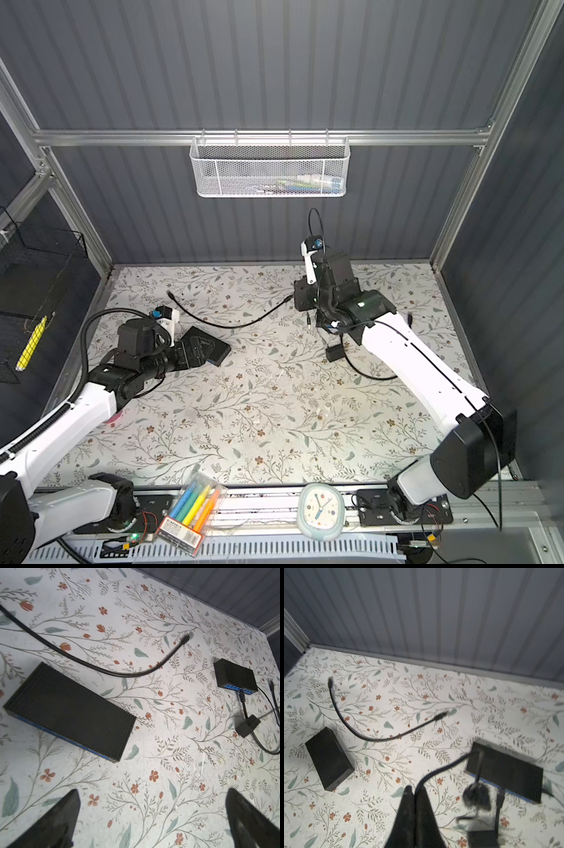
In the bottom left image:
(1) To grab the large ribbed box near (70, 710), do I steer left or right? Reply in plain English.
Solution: To line up with the large ribbed box near (70, 710), the gripper must shift left.
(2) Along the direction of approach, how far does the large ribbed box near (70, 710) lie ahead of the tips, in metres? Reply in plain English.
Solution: The along-axis distance from the fingertips to the large ribbed box near (70, 710) works out to 0.113 m.
